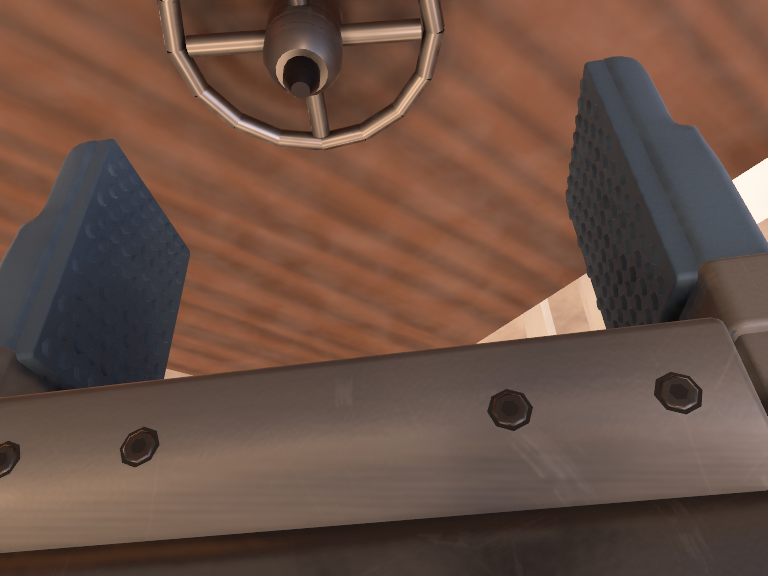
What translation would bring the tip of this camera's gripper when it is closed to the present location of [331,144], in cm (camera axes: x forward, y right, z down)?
(25.7, -2.9, -7.0)

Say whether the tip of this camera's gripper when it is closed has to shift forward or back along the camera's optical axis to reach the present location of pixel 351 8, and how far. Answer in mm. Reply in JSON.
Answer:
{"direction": "forward", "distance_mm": 217}

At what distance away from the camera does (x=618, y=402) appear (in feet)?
0.202

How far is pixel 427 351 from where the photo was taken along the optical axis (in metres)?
0.069

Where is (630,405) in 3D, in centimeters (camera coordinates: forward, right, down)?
(6.1, 2.6, 1.3)

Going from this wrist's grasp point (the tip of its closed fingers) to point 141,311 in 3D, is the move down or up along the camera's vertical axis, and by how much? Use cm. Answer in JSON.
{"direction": "down", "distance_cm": 3.1}

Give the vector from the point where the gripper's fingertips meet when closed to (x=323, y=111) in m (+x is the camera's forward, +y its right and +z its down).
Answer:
(0.238, -0.033, -0.087)

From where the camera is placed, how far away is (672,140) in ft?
0.301

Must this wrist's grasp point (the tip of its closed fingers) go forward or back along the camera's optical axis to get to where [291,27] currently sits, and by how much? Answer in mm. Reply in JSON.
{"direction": "forward", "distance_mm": 171}

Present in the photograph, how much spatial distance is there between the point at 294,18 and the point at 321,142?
95mm

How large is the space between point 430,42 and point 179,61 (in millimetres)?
146

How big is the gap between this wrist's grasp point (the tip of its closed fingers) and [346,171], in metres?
0.328

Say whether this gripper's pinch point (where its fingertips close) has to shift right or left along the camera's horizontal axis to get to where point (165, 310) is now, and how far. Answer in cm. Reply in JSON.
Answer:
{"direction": "left", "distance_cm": 4.3}

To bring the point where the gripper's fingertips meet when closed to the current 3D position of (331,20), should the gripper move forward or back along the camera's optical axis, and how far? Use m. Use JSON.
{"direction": "forward", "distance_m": 0.186}

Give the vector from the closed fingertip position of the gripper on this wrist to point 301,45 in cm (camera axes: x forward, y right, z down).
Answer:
(17.0, -3.7, -10.0)

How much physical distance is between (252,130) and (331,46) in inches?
3.66

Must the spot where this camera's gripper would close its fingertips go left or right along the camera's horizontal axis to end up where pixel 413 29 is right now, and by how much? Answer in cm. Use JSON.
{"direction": "right", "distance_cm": 2.3}

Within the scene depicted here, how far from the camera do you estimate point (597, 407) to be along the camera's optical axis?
0.202ft

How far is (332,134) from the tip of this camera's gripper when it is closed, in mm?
268

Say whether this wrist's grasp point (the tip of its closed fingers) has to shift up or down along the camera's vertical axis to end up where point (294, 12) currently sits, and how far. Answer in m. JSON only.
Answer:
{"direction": "up", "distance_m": 0.121}
